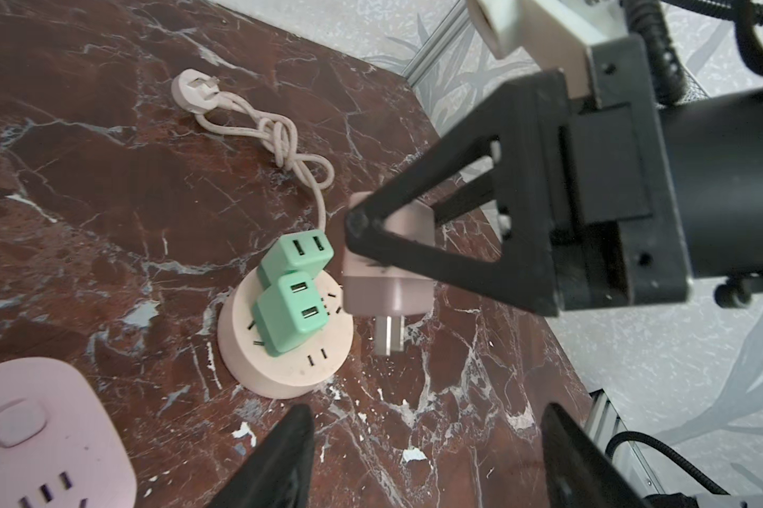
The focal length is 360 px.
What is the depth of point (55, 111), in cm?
26.7
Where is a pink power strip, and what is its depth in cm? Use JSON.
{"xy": [29, 470], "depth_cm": 15.7}
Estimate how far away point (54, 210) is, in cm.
23.6
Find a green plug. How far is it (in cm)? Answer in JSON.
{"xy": [290, 314], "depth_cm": 23.4}
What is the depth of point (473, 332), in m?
0.485
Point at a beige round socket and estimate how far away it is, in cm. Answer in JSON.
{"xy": [286, 376], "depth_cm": 25.5}
